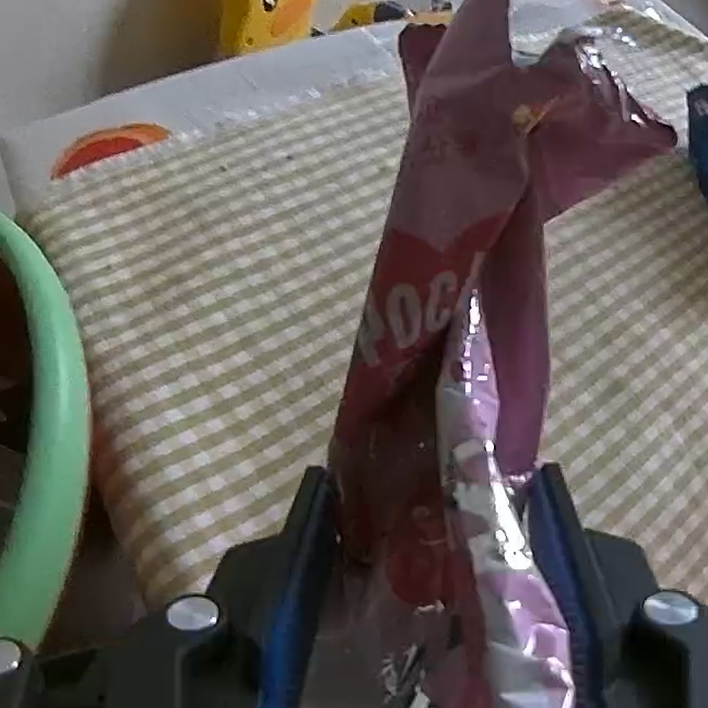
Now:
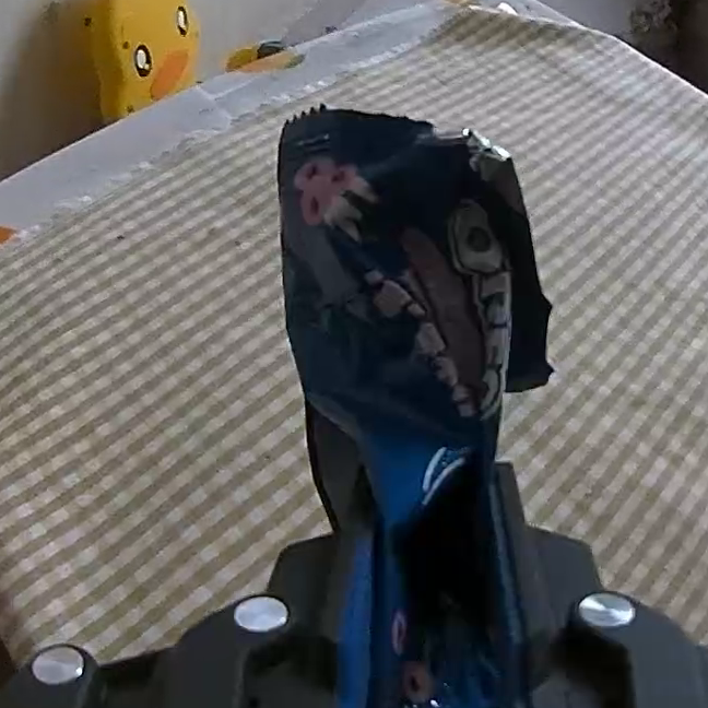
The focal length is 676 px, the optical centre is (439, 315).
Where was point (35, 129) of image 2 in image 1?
[150, 43]
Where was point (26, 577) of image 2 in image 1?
[170, 483]
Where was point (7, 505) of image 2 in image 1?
[155, 407]
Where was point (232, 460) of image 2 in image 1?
hidden
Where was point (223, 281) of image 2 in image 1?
hidden
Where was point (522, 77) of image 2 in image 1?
[667, 81]
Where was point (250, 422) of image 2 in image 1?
hidden
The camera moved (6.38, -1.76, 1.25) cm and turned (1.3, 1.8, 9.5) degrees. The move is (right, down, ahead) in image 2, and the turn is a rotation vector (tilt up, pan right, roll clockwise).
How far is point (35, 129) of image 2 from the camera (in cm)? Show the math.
Same point in image 1: (150, 43)
Lens distortion: too large to triangulate
Depth by eye ≈ 62.3 cm
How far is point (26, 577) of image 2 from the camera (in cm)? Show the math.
Same point in image 1: (170, 483)
Lens distortion: too large to triangulate
Depth by eye ≈ 20.2 cm
